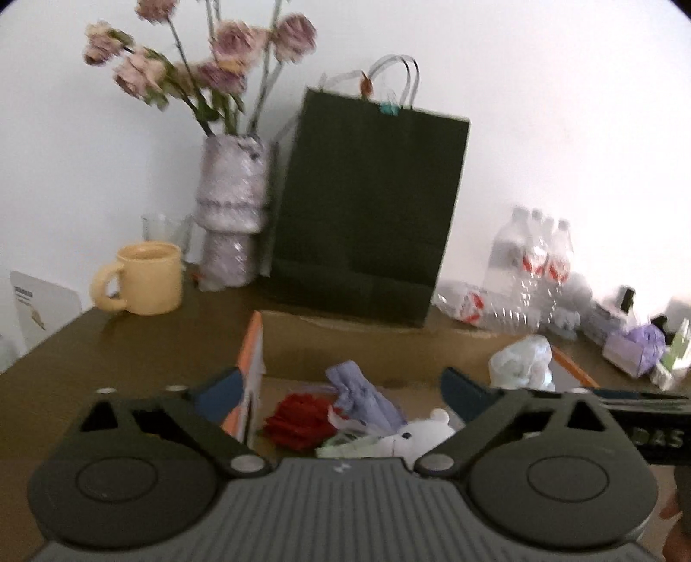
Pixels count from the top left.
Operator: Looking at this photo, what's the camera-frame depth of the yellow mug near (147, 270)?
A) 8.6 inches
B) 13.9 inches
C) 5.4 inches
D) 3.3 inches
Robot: B
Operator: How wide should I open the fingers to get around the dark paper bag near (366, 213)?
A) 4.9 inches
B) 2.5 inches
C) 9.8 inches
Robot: C
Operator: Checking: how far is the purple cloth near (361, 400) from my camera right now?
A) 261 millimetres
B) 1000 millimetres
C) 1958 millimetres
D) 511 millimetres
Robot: A
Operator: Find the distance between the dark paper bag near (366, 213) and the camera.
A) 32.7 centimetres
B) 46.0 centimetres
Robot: B
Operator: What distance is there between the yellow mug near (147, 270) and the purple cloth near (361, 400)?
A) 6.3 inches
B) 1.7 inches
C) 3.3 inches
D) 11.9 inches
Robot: D
